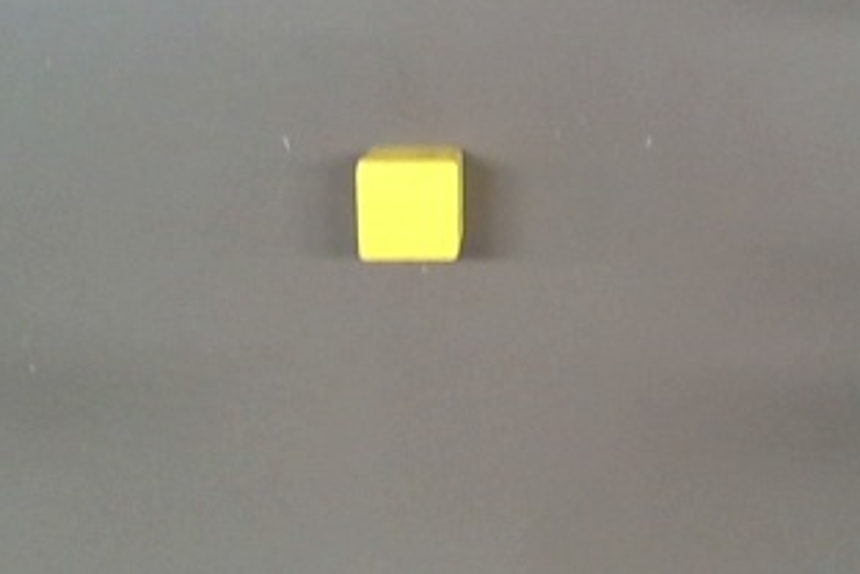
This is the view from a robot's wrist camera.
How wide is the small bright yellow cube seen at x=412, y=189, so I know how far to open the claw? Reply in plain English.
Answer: 5.1 centimetres or so.
